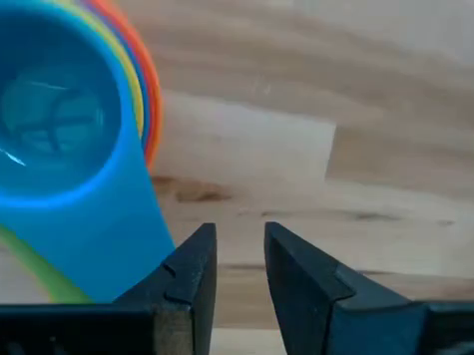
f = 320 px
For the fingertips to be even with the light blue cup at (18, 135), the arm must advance 43 mm.
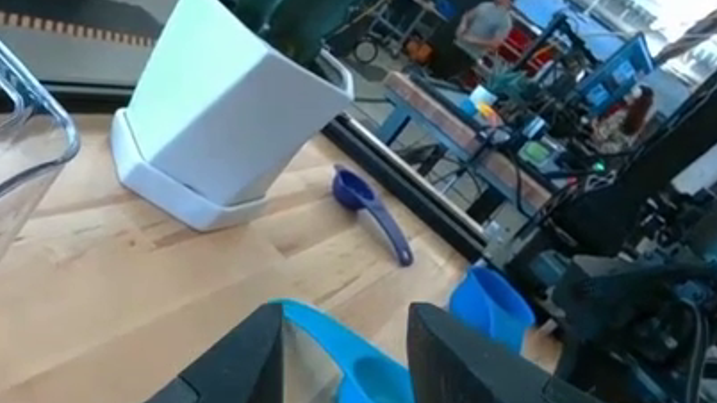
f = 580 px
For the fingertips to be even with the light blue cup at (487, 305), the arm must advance 370 mm.
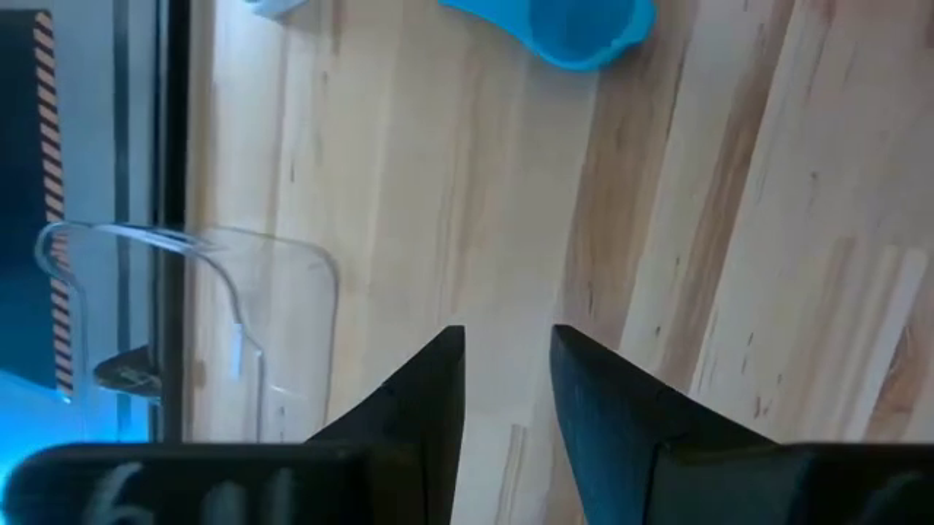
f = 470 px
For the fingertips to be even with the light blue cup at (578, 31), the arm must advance 200 mm.
